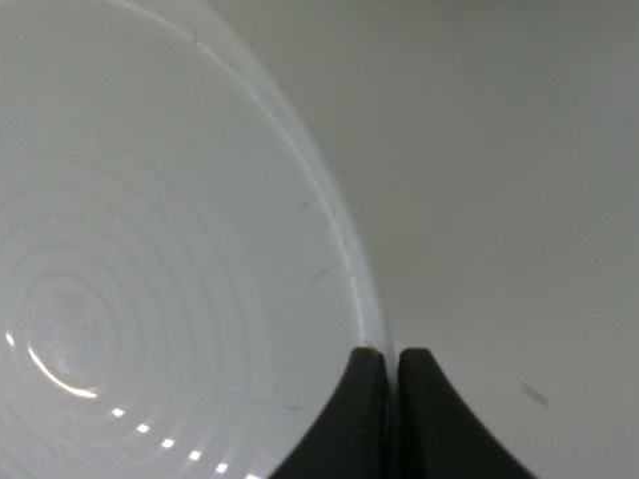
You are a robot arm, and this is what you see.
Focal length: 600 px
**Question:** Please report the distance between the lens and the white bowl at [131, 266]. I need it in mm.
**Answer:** 123

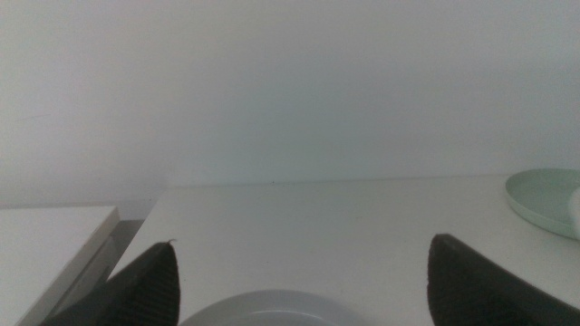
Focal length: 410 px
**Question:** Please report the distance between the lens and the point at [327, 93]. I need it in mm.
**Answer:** 600

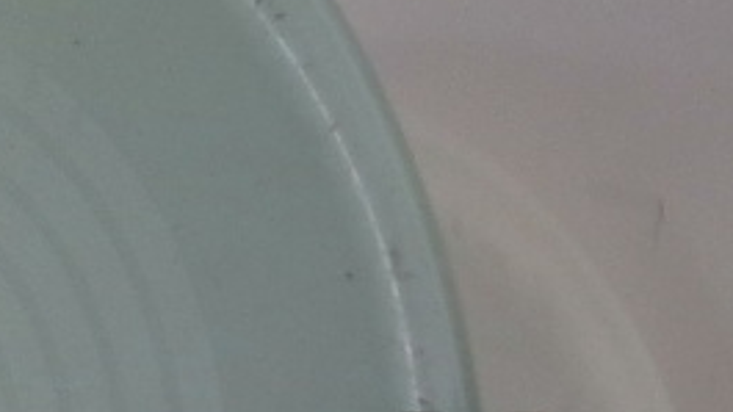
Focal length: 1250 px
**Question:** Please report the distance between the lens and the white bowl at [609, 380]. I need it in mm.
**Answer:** 218

